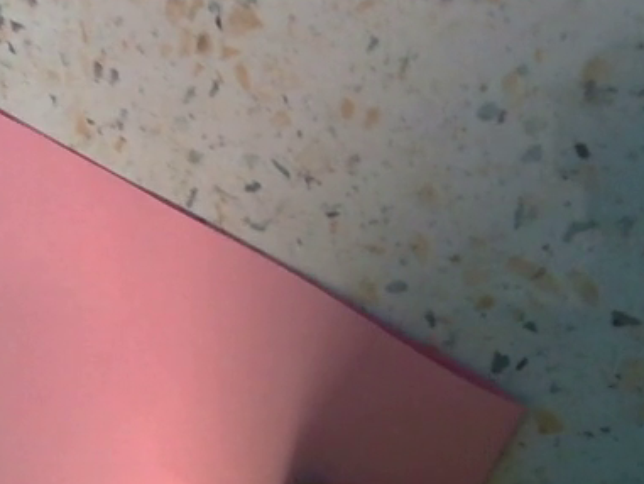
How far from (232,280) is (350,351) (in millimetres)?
19

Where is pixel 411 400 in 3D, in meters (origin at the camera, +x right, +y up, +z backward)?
(0.011, -0.020, -0.082)

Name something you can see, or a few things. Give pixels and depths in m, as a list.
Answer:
- paper [122, 374]: 0.103 m

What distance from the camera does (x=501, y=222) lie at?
0.076m

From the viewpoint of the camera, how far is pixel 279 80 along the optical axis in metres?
0.085

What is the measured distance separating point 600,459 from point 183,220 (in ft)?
0.200

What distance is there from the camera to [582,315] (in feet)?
0.241

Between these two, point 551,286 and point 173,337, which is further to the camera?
point 173,337

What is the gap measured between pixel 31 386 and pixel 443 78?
8.7cm

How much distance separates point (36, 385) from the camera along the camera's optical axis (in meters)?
0.112

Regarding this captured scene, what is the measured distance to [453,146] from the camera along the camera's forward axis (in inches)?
3.03

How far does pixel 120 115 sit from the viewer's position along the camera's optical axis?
9.7 cm

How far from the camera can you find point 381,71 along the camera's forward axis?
0.260 ft

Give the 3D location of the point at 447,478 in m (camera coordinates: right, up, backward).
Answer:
(0.015, -0.029, -0.082)

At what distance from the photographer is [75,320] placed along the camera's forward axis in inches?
4.17

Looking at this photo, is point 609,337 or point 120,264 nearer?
point 609,337

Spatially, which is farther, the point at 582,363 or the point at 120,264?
the point at 120,264

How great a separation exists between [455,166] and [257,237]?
0.028 m
